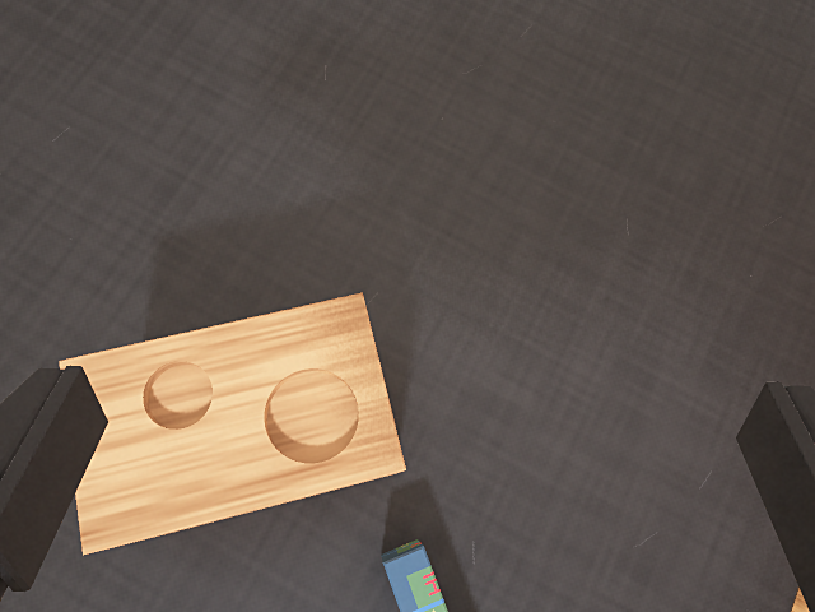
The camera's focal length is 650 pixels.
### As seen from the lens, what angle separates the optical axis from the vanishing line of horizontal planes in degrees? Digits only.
74

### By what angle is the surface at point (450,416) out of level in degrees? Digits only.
0

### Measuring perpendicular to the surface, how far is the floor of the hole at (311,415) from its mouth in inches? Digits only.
0.3

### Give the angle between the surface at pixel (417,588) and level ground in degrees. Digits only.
0

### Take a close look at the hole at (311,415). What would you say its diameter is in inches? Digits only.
1.2

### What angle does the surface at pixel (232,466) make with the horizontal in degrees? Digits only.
0

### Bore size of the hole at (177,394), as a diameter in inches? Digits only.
0.9

